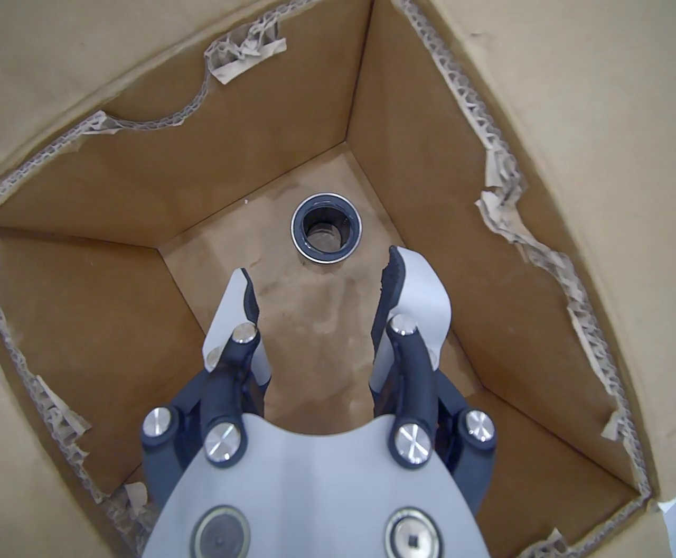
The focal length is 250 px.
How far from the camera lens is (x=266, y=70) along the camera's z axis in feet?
0.39

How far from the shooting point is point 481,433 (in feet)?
0.21

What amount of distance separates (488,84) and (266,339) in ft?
0.79

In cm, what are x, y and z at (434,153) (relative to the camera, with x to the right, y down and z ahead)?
(5.7, -6.4, 13.6)

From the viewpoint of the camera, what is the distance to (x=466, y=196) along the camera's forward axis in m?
0.13

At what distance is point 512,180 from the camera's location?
0.10 m

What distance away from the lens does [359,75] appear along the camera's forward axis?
161 millimetres

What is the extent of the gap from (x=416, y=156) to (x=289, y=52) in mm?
89

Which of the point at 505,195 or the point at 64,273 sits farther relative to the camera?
the point at 64,273

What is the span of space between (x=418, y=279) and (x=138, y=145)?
14.8cm

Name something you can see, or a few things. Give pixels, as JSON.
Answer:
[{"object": "dark hollow cylinder", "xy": [325, 227]}]

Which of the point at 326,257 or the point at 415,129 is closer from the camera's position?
the point at 415,129

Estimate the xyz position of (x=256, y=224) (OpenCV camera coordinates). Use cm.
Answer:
(-7.2, -4.3, 24.4)

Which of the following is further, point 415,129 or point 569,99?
point 415,129

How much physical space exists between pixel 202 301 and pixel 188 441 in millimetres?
194

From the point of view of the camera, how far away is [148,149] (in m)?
0.13

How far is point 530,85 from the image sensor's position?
0.09m

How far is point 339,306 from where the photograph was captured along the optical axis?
24.7 centimetres
